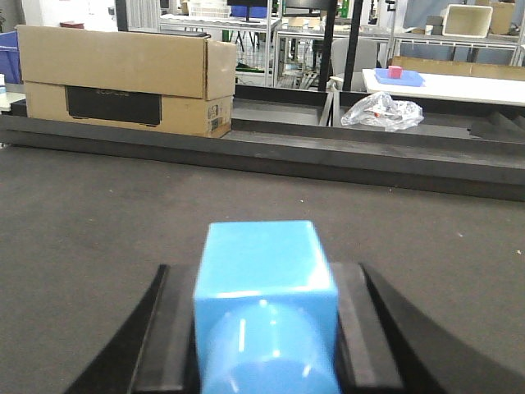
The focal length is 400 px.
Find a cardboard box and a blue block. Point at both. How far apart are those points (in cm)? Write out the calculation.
Cardboard box: pixel (157, 82), depth ≈ 92.4 cm
Blue block: pixel (265, 297), depth ≈ 8.5 cm
Difference in the image plane ≈ 34.7 cm
Depth difference = 92.4 - 8.5 = 83.9 cm
Total distance = sqrt(difference in the image plane^2 + depth difference^2) = sqrt(34.7^2 + 83.9^2) = 90.8 cm
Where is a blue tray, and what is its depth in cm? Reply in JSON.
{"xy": [411, 78], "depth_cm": 203.8}
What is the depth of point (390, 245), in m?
0.709
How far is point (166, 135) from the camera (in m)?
0.942
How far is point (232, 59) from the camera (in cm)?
104.7
